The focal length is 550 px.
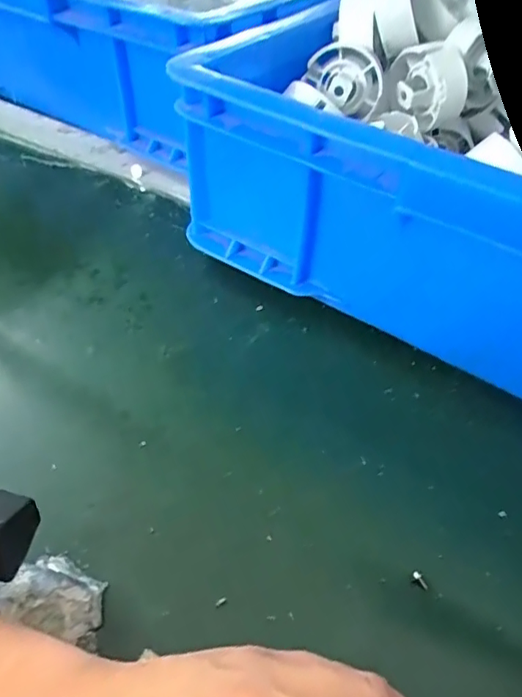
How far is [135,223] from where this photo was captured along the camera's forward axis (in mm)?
420

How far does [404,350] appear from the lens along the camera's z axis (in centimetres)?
35.1

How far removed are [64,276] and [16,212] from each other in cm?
9.7

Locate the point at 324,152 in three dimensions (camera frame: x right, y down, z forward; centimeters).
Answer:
(3.2, -10.0, 28.1)

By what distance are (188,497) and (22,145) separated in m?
0.365

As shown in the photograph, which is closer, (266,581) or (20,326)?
(266,581)

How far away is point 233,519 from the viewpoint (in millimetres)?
281

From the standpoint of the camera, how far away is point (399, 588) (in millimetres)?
264

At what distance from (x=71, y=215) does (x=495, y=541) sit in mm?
369

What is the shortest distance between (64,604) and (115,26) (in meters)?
0.382

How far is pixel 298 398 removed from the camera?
32.9cm

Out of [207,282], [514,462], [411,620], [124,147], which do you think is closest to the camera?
[411,620]

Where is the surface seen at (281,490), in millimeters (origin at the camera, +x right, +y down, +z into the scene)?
(11, 76, 293)

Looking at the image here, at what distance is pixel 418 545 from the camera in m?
0.277

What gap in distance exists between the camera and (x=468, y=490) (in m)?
0.298

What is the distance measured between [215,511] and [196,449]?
0.125ft

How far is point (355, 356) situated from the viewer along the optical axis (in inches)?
13.72

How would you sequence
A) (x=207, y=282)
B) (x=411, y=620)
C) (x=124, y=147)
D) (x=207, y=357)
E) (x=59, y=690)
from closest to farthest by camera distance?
(x=59, y=690)
(x=411, y=620)
(x=207, y=357)
(x=207, y=282)
(x=124, y=147)

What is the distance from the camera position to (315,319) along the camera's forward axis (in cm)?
36.8

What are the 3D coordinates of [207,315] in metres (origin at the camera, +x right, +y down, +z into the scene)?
(-0.036, -0.022, 0.365)

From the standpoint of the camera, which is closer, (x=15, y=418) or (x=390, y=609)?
(x=390, y=609)

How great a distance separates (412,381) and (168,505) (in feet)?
0.530

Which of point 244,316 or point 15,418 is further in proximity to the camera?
point 244,316
